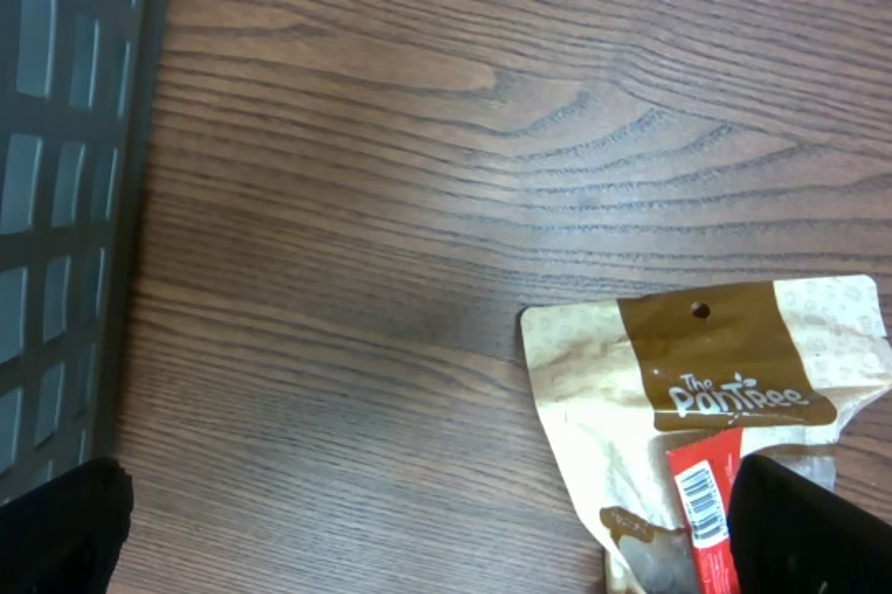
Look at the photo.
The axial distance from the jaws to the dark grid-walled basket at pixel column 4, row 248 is 6.2 centimetres.
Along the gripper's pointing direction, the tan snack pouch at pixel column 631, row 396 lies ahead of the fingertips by 11.4 centimetres.
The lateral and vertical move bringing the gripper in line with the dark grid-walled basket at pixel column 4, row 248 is 11.0 centimetres left and 2.2 centimetres up.
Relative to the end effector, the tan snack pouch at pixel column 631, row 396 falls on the right.
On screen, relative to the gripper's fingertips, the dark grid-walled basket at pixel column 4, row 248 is higher.
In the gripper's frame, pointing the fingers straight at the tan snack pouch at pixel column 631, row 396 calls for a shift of 9.1 centimetres right and 6.4 centimetres down.
